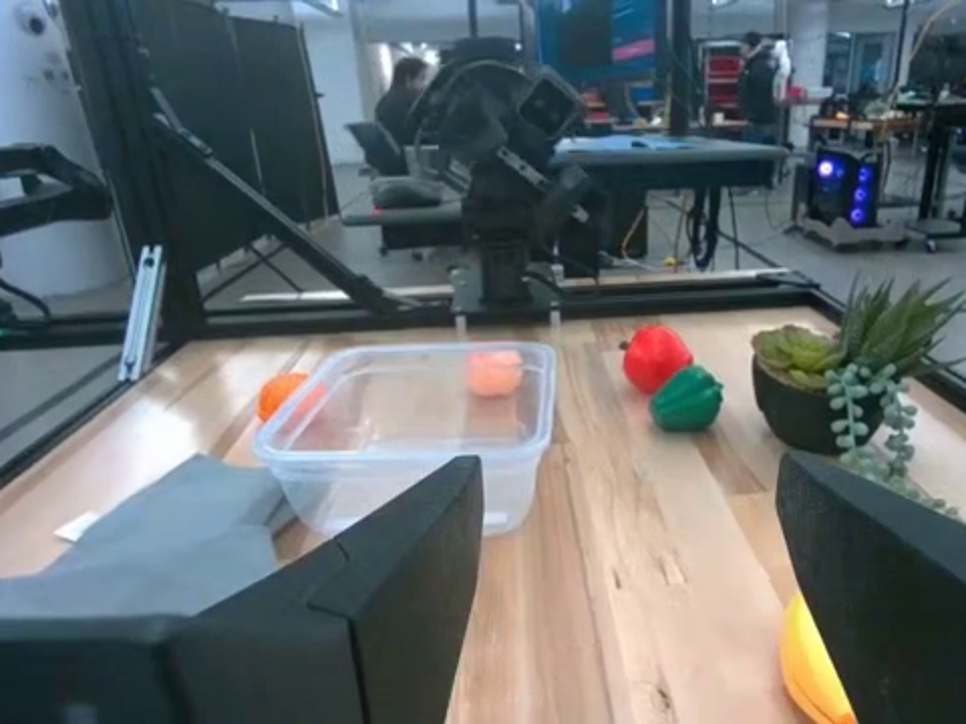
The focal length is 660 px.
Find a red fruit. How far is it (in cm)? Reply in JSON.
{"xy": [659, 354], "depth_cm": 55.1}
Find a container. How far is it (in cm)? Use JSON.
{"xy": [381, 415], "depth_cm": 51.7}
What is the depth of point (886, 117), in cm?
422.8
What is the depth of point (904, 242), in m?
4.563
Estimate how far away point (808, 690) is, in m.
0.263
